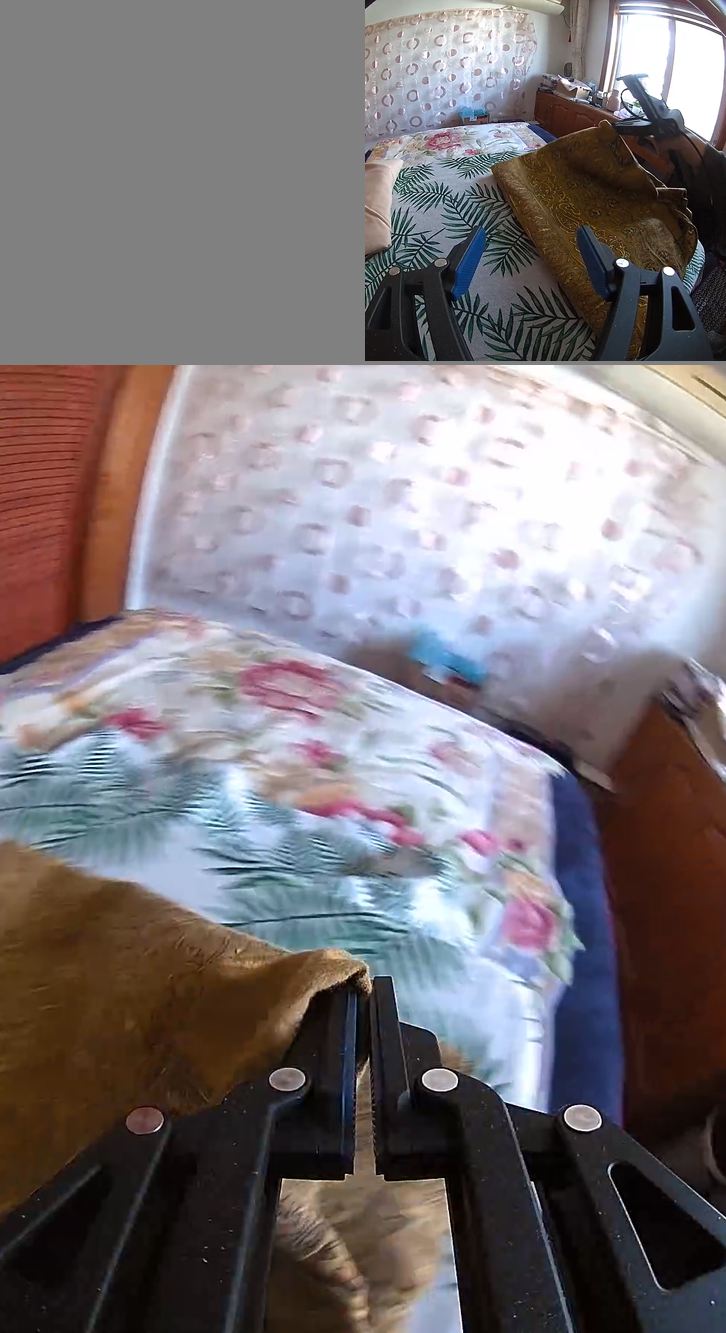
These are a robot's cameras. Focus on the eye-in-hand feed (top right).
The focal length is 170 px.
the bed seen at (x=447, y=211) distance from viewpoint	22 centimeters
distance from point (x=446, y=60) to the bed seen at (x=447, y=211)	194 centimeters
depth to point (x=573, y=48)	177 centimeters
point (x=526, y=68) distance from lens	182 centimeters
